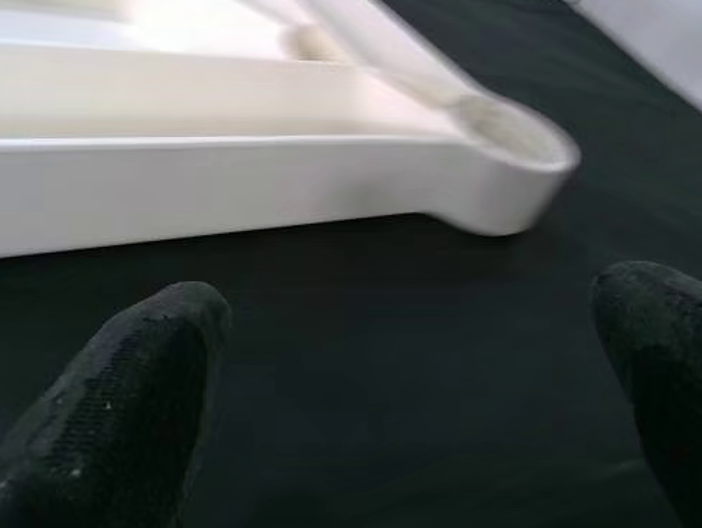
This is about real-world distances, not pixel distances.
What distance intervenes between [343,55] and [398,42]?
26 mm

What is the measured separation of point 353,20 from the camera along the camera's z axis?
257mm

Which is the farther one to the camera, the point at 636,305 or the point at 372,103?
the point at 372,103

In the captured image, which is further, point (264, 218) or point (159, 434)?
point (264, 218)

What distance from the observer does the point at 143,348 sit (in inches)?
2.92

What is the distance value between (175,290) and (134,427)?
0.101ft

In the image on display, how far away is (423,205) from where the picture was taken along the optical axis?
208 millimetres

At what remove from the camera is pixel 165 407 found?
2.97 inches

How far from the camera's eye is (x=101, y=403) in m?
0.07

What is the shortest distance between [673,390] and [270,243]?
130 millimetres

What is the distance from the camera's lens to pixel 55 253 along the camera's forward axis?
155 mm

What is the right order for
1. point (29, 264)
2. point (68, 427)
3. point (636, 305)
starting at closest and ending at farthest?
point (68, 427)
point (636, 305)
point (29, 264)

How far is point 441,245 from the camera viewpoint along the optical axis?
21.1cm

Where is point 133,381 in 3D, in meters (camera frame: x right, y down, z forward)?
(-0.025, 0.013, 0.070)

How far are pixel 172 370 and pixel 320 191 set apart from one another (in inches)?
4.29

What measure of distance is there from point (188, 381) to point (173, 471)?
0.45 inches

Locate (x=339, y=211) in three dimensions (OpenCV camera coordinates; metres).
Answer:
(-0.004, -0.017, 0.190)

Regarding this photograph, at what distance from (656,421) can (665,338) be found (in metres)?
0.01

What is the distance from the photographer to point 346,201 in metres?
0.19

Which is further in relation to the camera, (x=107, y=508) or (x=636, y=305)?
(x=636, y=305)

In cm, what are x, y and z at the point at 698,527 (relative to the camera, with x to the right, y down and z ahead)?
(4.2, 3.2, 7.2)

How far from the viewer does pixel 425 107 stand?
20.4cm

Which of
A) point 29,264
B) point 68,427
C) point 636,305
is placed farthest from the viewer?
point 29,264
